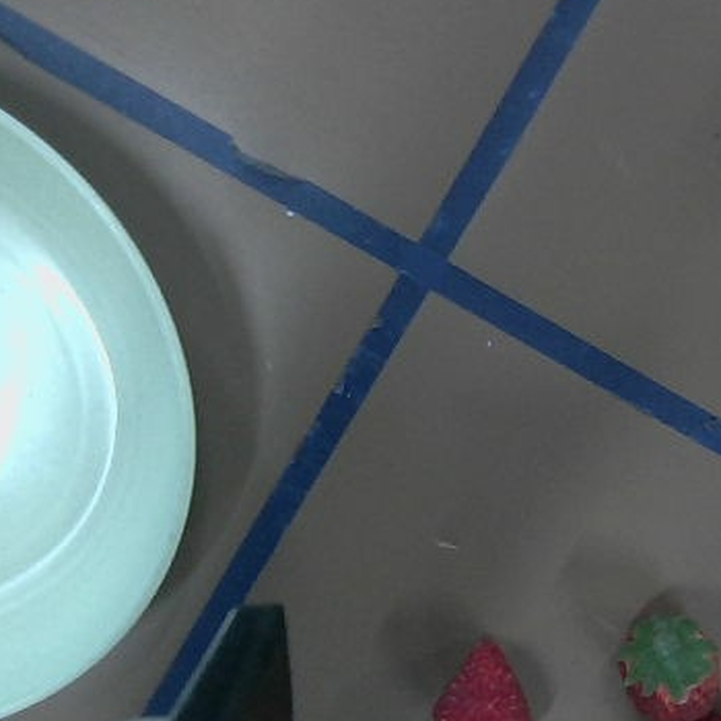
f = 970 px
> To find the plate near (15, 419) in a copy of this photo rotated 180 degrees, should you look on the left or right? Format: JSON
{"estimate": "right"}
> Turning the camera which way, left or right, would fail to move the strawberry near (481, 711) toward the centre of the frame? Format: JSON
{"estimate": "left"}
